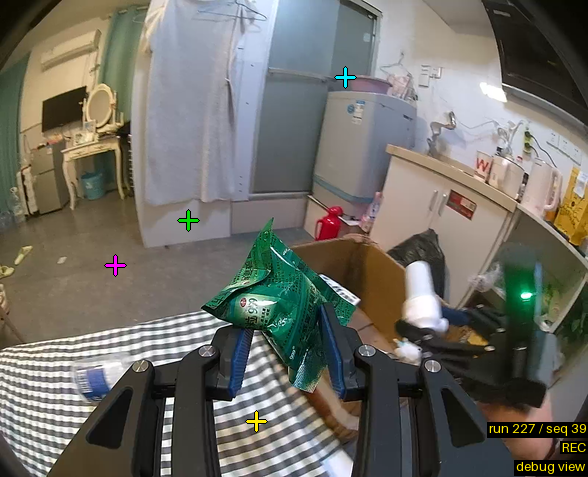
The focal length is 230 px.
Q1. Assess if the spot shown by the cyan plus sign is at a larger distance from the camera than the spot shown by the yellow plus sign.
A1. Yes.

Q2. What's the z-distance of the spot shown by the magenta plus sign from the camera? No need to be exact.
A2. 1122mm.

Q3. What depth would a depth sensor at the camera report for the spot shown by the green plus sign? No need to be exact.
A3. 1342mm.

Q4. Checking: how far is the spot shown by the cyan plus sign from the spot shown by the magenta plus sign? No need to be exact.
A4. 2026mm.

